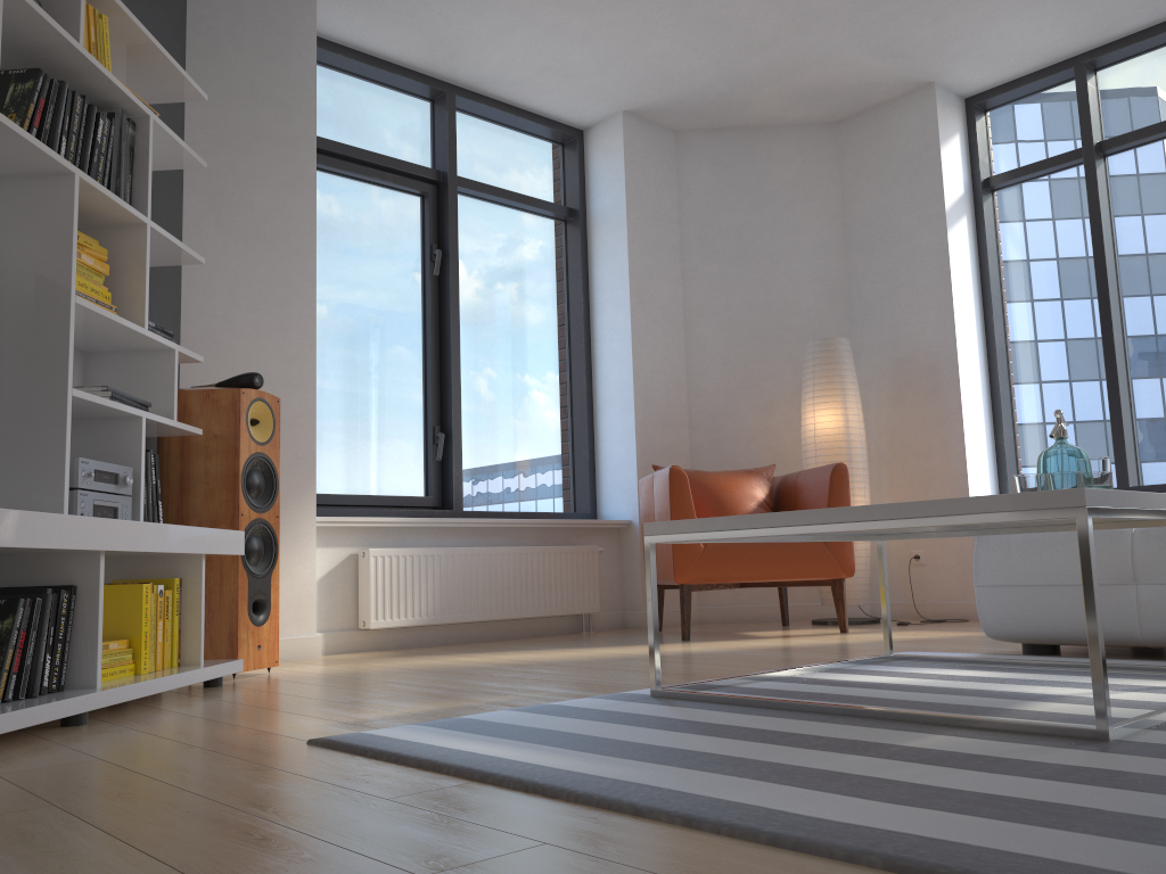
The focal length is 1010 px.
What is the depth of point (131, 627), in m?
2.928
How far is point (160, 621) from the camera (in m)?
3.095
